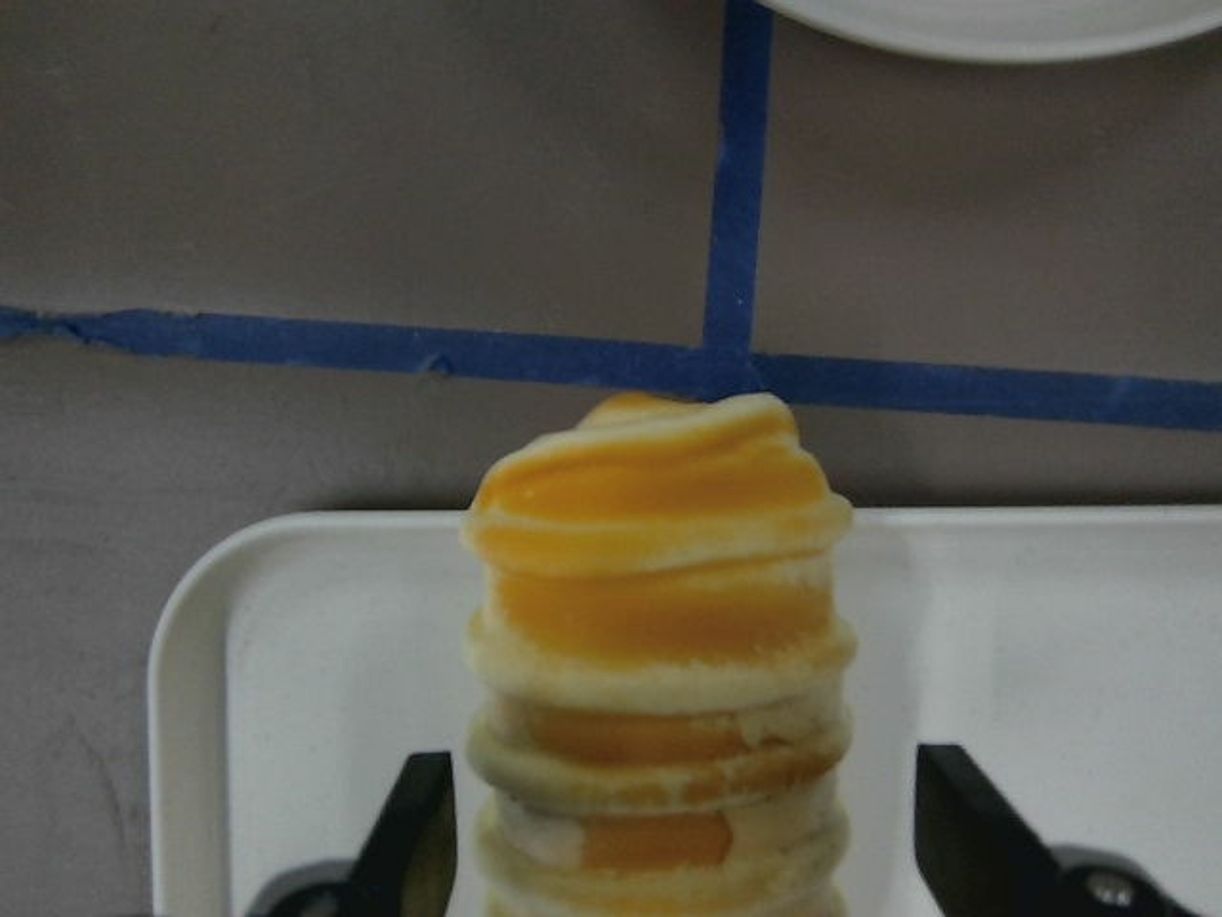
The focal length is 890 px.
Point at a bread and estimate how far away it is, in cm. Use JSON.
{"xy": [659, 575], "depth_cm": 13.5}
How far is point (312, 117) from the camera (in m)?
0.19
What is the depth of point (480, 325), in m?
0.19
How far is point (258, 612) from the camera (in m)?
0.19
